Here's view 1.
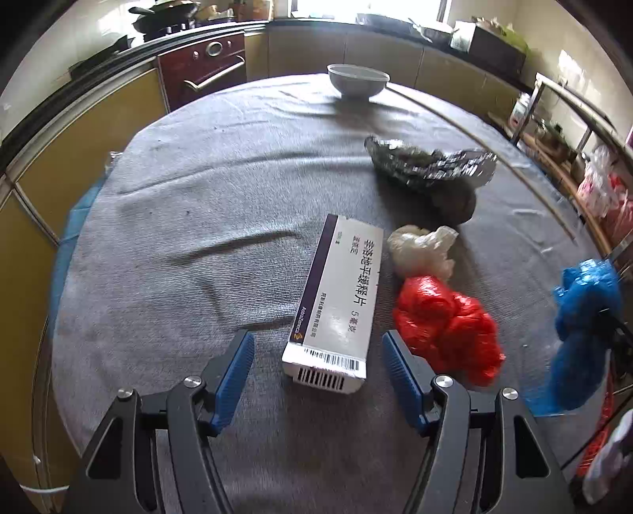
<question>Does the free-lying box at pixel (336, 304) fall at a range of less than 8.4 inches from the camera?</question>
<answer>yes</answer>
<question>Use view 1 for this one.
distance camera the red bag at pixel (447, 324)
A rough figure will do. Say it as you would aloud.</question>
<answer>five inches</answer>
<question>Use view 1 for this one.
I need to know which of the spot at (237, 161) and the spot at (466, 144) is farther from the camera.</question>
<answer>the spot at (466, 144)</answer>
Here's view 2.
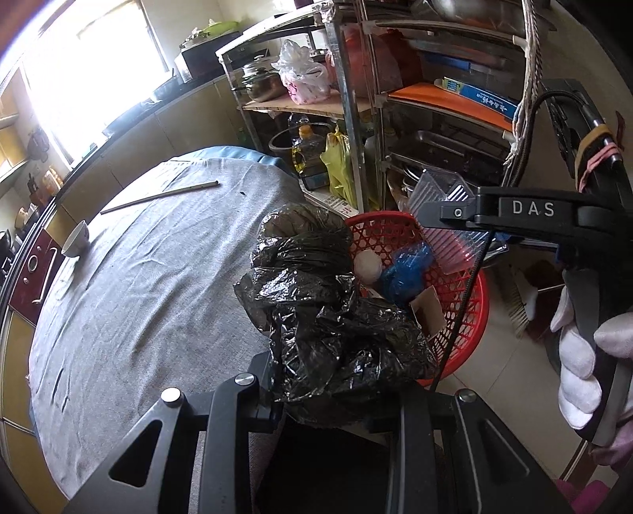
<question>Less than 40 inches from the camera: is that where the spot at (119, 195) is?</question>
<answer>yes</answer>
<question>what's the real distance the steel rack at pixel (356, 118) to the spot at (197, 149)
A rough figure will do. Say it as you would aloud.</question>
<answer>fifty inches</answer>
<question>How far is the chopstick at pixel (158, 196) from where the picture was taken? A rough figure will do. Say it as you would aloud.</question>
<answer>seventeen inches</answer>
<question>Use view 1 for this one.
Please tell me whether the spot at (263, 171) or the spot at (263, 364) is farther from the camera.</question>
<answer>the spot at (263, 171)</answer>
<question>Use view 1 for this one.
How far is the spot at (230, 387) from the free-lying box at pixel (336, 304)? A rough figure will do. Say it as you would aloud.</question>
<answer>three inches</answer>
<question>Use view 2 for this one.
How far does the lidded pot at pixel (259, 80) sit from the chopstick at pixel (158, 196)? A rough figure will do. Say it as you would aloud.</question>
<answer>twenty-five inches</answer>
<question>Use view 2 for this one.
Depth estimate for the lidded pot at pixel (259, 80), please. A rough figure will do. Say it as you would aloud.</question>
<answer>twenty-seven inches</answer>
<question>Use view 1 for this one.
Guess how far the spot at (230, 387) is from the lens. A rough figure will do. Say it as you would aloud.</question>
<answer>three inches</answer>
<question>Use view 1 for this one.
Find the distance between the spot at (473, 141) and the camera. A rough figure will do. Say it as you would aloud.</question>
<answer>thirteen inches</answer>
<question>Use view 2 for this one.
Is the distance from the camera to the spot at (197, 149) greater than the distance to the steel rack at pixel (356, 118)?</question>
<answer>yes</answer>
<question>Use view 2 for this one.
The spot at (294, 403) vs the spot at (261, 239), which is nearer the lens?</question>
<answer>the spot at (294, 403)</answer>
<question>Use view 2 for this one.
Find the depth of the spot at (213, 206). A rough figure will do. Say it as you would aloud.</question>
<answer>fourteen inches</answer>
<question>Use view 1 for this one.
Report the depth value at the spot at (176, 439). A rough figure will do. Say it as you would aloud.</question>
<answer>two inches</answer>
